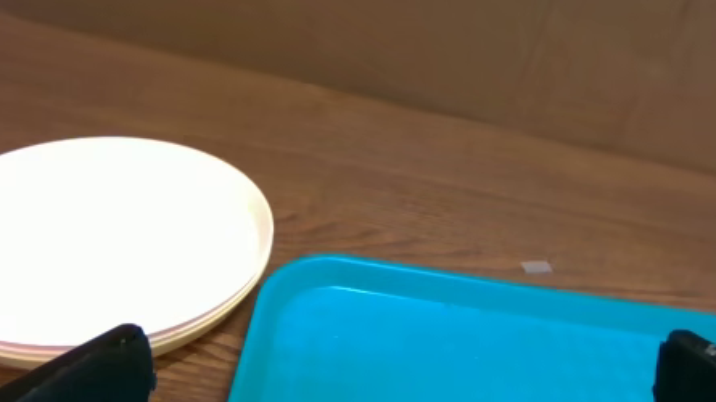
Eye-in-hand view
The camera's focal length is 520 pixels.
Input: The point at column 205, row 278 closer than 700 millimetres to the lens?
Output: yep
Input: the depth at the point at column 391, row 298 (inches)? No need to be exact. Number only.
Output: 13
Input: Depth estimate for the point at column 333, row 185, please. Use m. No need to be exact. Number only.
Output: 0.44
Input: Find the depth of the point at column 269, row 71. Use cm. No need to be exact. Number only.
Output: 62
